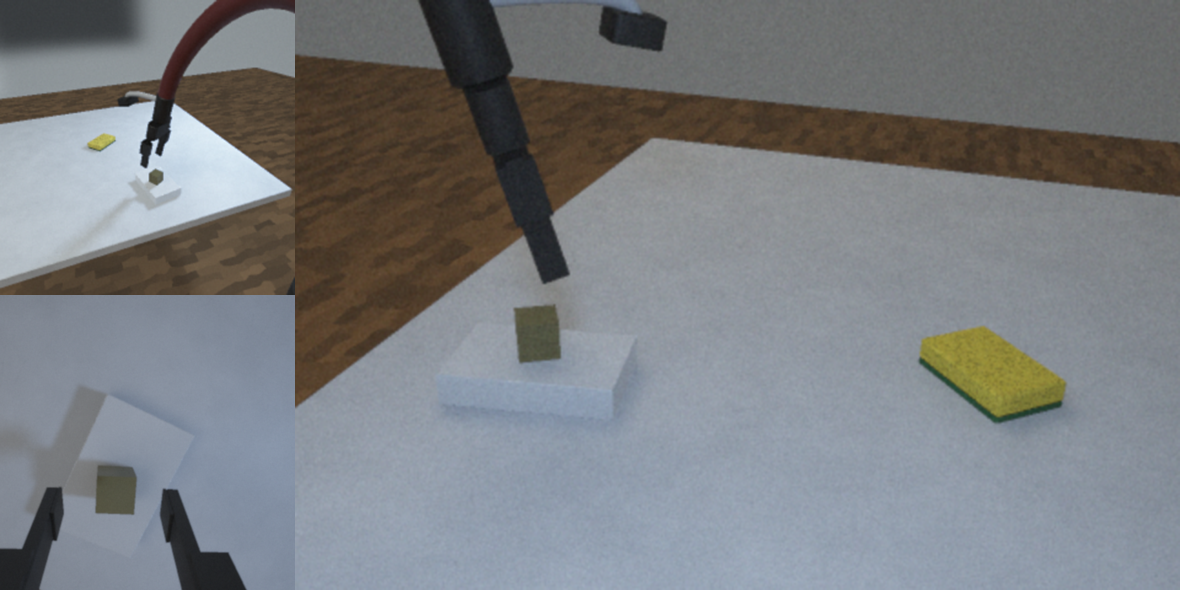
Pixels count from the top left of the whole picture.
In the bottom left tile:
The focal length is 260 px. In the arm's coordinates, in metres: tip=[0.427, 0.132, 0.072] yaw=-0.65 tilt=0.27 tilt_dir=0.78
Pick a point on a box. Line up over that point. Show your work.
Box: at (126, 448)
Going straight down, the gripper lands at: (110, 479)
Gap right in the picture ≈ 0.016 m
Gap up in the picture ≈ 0.021 m
Picture right, in the arm's axes = (cos(yaw), sin(yaw)) = (cos(-0.65), sin(-0.65)) = (0.796, -0.605)
Picture up, in the arm's axes = (-sin(yaw), cos(yaw)) = (0.605, 0.796)
Move = gap right * picture right + gap up * picture up = 0.016 * (0.796, -0.605) + 0.021 * (0.605, 0.796) = (0.025, 0.007) m
Target = tip + move = (0.427, 0.132) + (0.025, 0.007) = (0.452, 0.139) m
Distance to move = sqrt(0.025^2 + 0.007^2) = 0.026 m
Already lined up (within 0.02 m)? 0.026 >= 0.02, so no
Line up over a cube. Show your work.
Cube: at (115, 490)
Going straight down, the gripper lands at: (110, 479)
Gap right in the picture ≈ 0.005 m
Gap up in the picture ≈ -0.009 m
Picture right, in the arm's axes = (cos(yaw), sin(yaw)) = (cos(-0.65), sin(-0.65)) = (0.796, -0.605)
Picture up, in the arm's axes = (-sin(yaw), cos(yaw)) = (0.605, 0.796)
Move = gap right * picture right + gap up * picture up = 0.005 * (0.796, -0.605) + (-0.009) * (0.605, 0.796) = (-0.001, -0.010) m
Target = tip + move = (0.427, 0.132) + (-0.001, -0.010) = (0.426, 0.122) m
Distance to move = sqrt((-0.001)^2 + (-0.010)^2) = 0.010 m
Already lined up (within 0.02 m)? 0.010 < 0.02, so yes
